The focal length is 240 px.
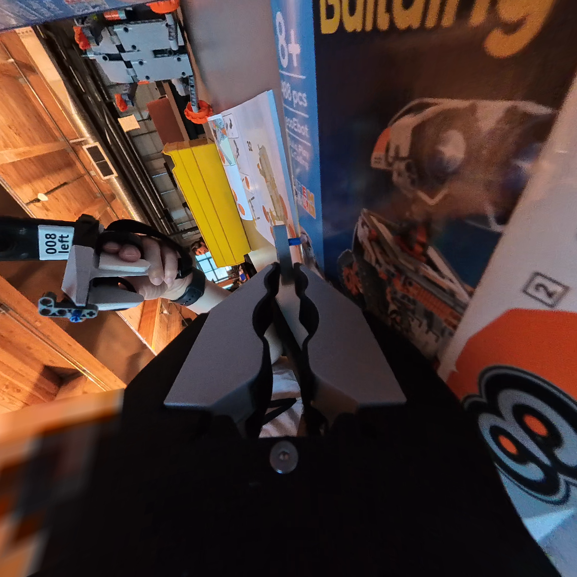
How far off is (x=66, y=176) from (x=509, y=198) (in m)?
6.558

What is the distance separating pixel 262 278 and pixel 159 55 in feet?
1.277

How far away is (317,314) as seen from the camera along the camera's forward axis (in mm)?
95

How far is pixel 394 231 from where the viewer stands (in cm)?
6.6

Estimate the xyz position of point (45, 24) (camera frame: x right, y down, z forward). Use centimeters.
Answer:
(-421.1, -456.5, 419.1)

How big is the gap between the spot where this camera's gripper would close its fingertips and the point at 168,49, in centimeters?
36.2

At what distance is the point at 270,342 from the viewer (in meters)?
0.480

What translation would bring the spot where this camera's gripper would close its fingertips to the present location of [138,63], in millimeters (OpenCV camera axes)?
(-192, -277, 159)

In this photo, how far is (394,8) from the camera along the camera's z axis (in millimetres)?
43

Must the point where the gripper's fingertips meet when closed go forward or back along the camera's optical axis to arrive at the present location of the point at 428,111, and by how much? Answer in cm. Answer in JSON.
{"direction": "back", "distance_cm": 10.9}

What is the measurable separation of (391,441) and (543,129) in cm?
6.2

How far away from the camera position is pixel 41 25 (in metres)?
4.158

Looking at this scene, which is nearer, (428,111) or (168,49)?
(428,111)

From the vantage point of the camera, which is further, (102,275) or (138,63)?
(138,63)

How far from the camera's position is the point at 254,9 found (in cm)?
10.3

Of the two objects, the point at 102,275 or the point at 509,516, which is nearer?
the point at 509,516

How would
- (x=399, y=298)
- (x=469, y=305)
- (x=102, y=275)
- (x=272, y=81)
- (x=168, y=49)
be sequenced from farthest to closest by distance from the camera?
(x=168, y=49), (x=102, y=275), (x=272, y=81), (x=399, y=298), (x=469, y=305)

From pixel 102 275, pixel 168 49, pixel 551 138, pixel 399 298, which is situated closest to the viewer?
pixel 551 138

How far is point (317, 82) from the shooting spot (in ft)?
0.231

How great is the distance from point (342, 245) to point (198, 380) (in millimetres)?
71

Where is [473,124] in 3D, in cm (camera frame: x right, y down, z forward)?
(2.9, -2.6, 3.8)

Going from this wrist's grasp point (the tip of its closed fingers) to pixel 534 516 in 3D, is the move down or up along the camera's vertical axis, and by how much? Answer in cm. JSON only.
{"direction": "down", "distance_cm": 6.5}

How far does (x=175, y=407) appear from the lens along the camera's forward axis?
6.4 cm

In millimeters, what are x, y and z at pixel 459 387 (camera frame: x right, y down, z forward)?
(45, 26, 63)

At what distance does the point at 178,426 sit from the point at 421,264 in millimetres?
72

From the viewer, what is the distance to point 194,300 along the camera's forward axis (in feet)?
1.230

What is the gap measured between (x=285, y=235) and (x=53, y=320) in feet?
13.205
